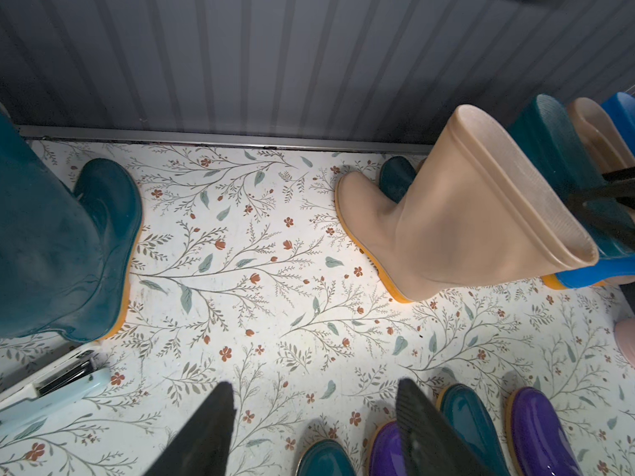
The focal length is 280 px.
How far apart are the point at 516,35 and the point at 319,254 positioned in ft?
1.517

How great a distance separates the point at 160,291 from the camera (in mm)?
389

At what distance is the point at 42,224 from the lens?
21.8cm

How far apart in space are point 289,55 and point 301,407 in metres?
0.474

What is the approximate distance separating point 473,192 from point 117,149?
0.515 meters

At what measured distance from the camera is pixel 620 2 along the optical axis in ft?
1.429

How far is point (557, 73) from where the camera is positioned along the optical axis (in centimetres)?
54.1

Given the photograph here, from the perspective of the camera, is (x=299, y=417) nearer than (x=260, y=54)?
Yes

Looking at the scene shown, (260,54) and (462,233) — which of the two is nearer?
(462,233)

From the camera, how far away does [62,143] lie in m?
0.430

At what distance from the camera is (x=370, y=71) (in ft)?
1.551

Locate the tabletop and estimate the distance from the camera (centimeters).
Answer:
(259, 265), 43.8 centimeters

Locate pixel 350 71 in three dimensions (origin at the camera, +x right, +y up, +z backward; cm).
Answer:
(5.5, 25.9, -46.4)

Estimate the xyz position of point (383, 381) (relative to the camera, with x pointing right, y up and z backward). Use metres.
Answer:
(0.097, -0.198, -0.421)

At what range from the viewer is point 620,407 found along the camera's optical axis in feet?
1.667

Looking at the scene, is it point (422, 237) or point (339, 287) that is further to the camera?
point (339, 287)

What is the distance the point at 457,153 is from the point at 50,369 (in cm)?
48.2

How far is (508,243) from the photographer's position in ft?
0.894
